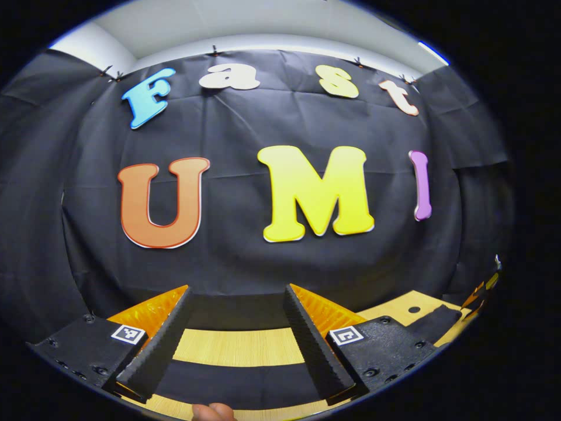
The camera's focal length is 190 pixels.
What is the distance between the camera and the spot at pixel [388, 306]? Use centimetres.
Close to 48.4 cm.
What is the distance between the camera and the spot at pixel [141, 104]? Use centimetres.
Close to 34.8 cm.
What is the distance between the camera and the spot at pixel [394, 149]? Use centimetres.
Close to 47.4 cm.
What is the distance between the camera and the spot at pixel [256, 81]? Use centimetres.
Close to 38.2 cm.
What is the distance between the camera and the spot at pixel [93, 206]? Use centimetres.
Close to 30.9 cm.
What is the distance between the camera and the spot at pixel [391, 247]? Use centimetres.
Close to 47.7 cm.
